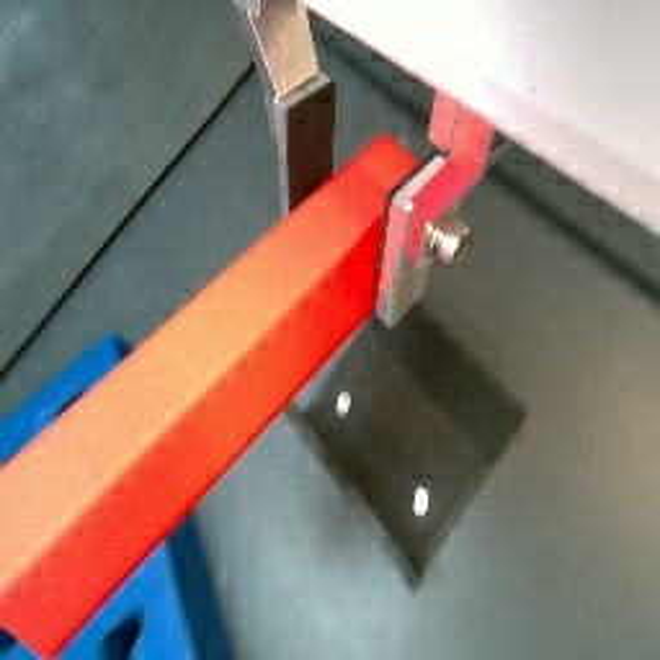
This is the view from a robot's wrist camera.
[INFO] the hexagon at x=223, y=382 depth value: 112 mm
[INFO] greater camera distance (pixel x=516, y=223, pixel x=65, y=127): pixel x=65, y=127
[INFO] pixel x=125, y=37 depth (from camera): 382 mm
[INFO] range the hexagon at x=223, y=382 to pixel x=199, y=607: 211 mm
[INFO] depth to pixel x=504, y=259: 316 mm
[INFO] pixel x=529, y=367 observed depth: 290 mm
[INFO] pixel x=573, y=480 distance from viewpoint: 264 mm
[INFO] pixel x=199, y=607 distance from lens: 270 mm
